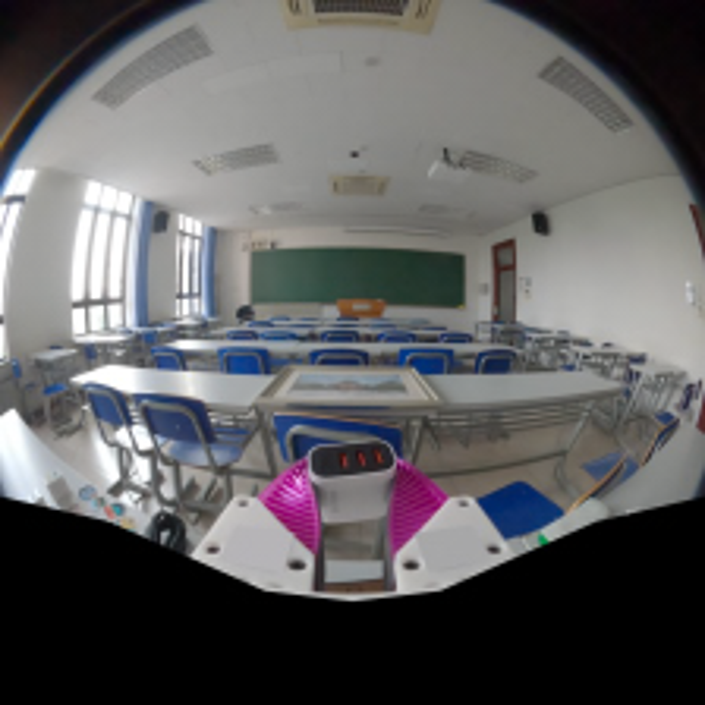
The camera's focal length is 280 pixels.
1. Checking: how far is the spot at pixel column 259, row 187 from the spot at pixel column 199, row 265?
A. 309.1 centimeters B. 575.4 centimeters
A
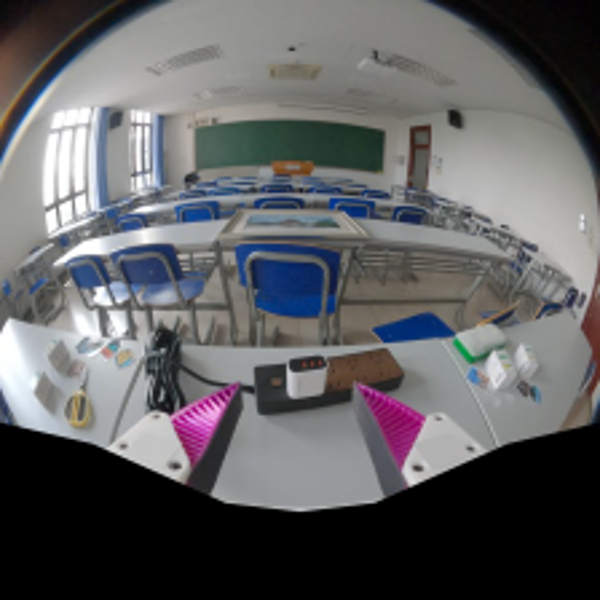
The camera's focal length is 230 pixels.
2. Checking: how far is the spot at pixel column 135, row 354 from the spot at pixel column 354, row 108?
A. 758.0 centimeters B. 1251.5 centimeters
A
